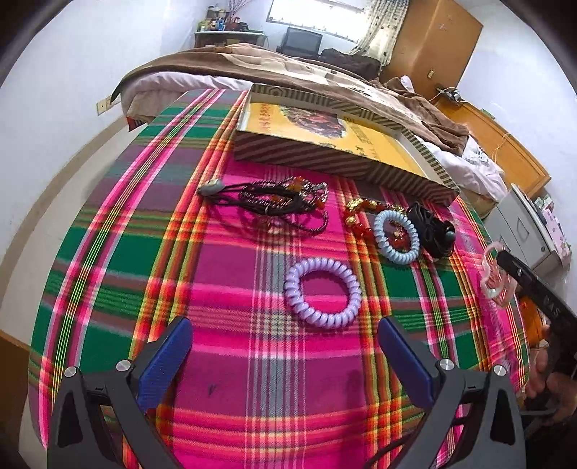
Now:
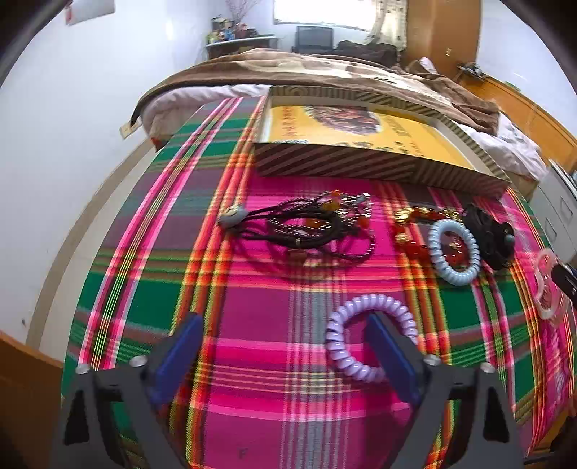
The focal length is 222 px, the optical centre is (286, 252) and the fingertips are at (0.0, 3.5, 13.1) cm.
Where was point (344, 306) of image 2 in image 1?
[300, 263]
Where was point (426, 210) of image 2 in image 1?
[375, 203]
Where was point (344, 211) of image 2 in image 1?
[304, 194]
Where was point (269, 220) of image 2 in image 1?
[242, 193]
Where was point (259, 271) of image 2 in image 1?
[230, 233]
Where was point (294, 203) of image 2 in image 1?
[263, 184]
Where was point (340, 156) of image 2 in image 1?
[307, 151]
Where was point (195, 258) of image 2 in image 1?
[176, 218]
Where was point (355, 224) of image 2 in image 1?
[313, 204]
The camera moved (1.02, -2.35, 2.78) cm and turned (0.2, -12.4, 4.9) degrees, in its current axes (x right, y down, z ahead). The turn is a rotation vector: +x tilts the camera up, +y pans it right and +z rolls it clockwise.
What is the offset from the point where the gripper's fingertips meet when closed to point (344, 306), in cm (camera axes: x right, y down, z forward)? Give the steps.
Match in image 1: (300, 263)
Lens distortion: small
Corrected for the turn = (300, 263) rotated by (-0.2, 12.4, -4.9) degrees = (351, 261)
Parallax in y = 261 - 306 = -45 px
Pixels from centre = 261 - 252 = 9 px
Depth = (focal length * move down - pixels from centre * move ahead) / parallax = (222 * (-2.35) - 9 * 2.78) / (-45) = (-521.7 - 25.02) / (-45) = -546.72 / (-45) = 12.1 cm
Right of the camera ~ 3.3 cm
Down from the camera ~ 3.1 cm
From the fingertips = (right, down, depth) - fingertips = (3.3, 3.1, 12.1) - (0.0, 3.5, 13.1) = (3.3, -0.4, -1.0) cm
Between the fingers? maybe
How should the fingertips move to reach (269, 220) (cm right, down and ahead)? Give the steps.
Match in image 1: (242, 193)
Lens distortion: too large to triangulate
Estimated depth ~ 14.5 cm
Right of the camera = (x - centre x) * depth / focal length = (269 - 286) * 14.5 / 222 = -1.1 cm
Down from the camera = (y - centre y) * depth / focal length = (220 - 252) * 14.5 / 222 = -2.1 cm
From the fingertips = (right, down, depth) - fingertips = (-1.1, -2.1, 14.5) - (0.0, 3.5, 13.1) = (-1.1, -5.6, 1.4) cm
Between the fingers? no
